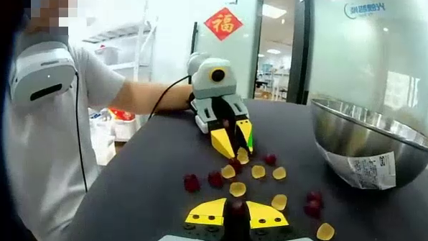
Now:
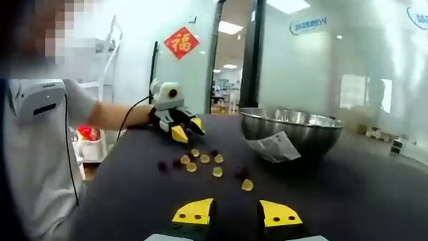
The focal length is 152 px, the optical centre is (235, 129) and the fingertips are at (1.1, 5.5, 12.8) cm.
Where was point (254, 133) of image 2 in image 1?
[335, 139]
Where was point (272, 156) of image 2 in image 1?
[358, 180]
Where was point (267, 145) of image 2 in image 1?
[360, 167]
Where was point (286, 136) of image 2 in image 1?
[392, 159]
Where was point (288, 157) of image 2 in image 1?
[380, 186]
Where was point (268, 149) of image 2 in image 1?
[359, 173]
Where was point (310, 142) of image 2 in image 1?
[401, 165]
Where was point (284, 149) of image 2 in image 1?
[383, 176]
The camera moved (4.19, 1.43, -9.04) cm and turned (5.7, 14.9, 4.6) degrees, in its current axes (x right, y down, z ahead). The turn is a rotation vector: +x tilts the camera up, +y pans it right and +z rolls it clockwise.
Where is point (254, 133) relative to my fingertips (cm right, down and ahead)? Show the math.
Same point in image 1: (335, 139)
Lens distortion: too large to triangulate
Depth by eye ≈ 23.1 cm
Right of the camera = (x - centre x) · depth / focal length = (254 - 235) · 23.1 / 152 = 2.9 cm
Down from the camera = (y - centre y) · depth / focal length = (133 - 129) · 23.1 / 152 = 0.6 cm
Offset = (right, down, depth) - fingertips = (2.9, 0.6, 23.1) - (1.1, 5.5, 12.8) = (1.8, -4.9, 10.3) cm
Would the fingertips close on that exact spot? no
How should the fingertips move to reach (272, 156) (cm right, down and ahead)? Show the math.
Same point in image 1: (358, 180)
Lens distortion: too large to triangulate
Depth by eye ≈ 22.4 cm
Right of the camera ≈ 5.7 cm
Down from the camera ≈ 4.1 cm
Offset = (right, down, depth) - fingertips = (5.7, 4.1, 22.4) - (1.1, 5.5, 12.8) = (4.6, -1.4, 9.6) cm
Would the fingertips close on that exact spot? no
